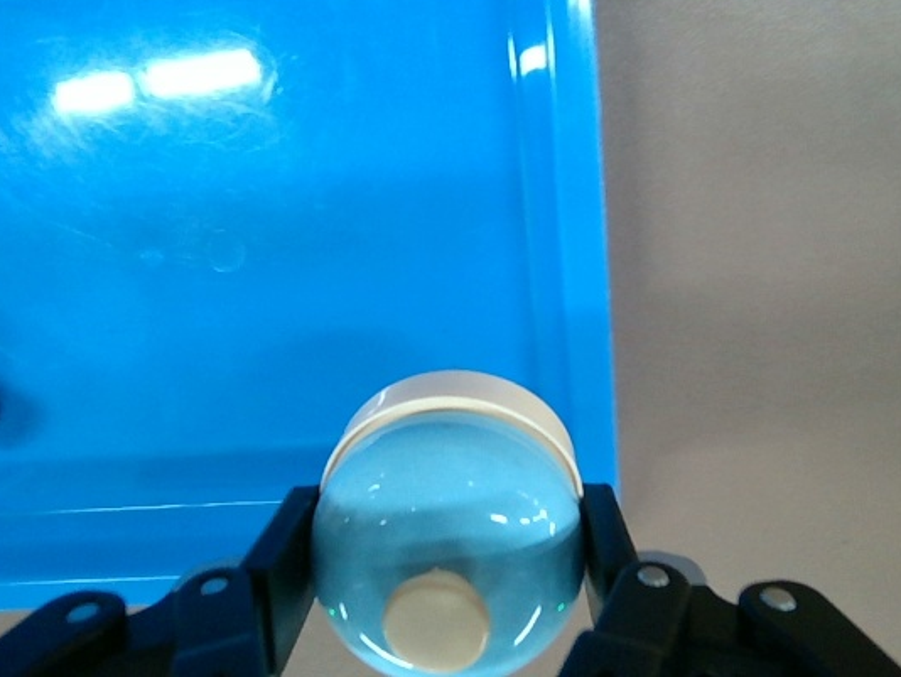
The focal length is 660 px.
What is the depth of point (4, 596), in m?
0.26
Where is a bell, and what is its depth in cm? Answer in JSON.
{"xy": [447, 532], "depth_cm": 11.8}
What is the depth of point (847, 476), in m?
0.25
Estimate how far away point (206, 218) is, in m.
0.24
